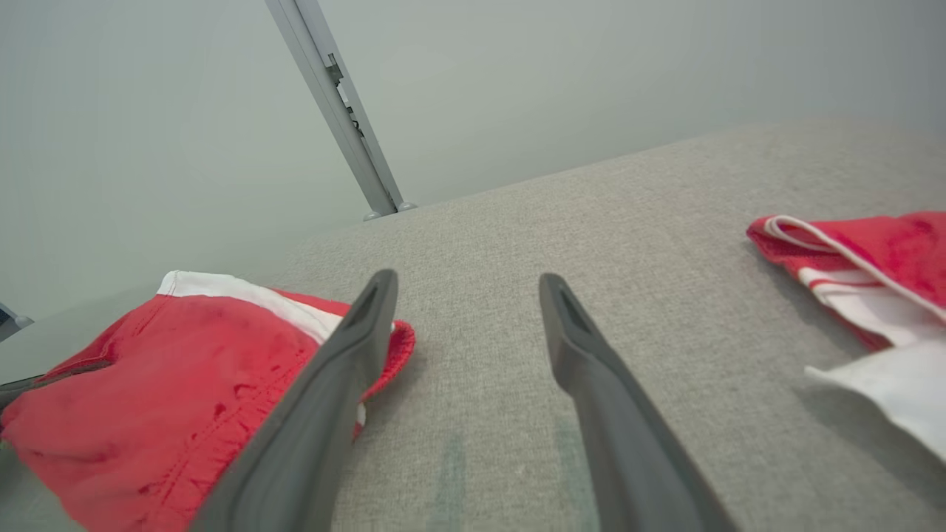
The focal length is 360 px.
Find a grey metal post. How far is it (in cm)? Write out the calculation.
Location: (332, 103)
Endpoints: (322, 112), (357, 94)
Size in pixels = √((357 − 322)² + (112 − 94)²) = 39 px
Real size ≈ 6.4 cm
Depth = focal length × real size ÷ size in pixels = 360 × 6.4 ÷ 39 = 59.1 cm
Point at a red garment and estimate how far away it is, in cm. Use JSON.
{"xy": [871, 266], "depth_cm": 13.0}
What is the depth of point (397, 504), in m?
0.139
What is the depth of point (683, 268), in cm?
19.5
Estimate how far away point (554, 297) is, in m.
0.094
